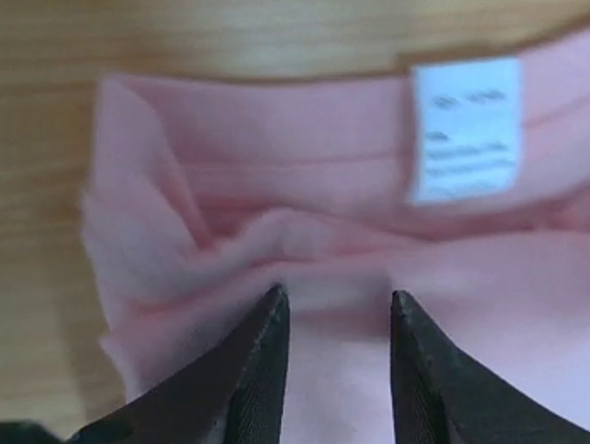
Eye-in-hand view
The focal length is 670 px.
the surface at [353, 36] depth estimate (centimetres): 13.9
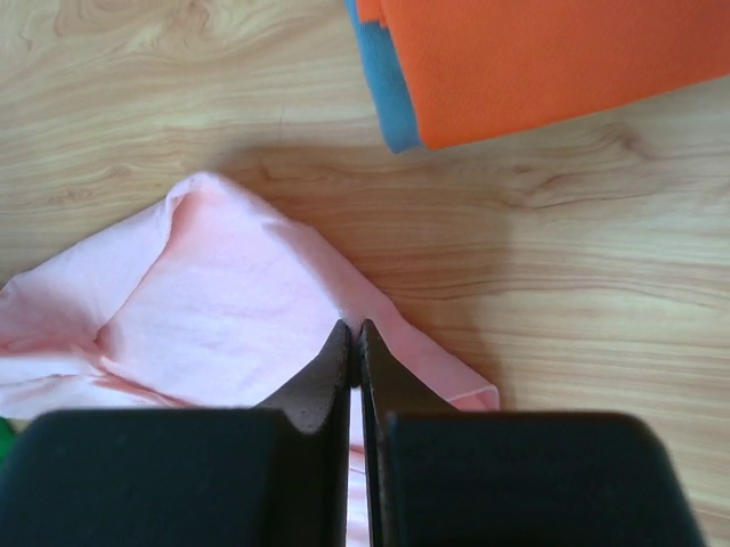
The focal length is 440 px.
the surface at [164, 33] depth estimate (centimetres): 21.3
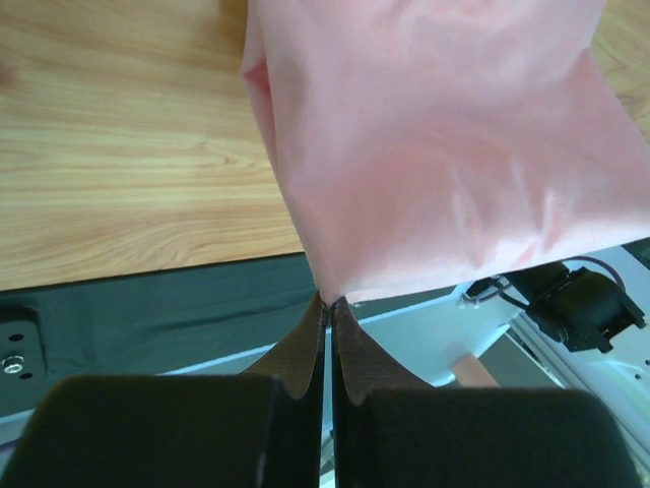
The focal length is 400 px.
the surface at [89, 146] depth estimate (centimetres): 17.1
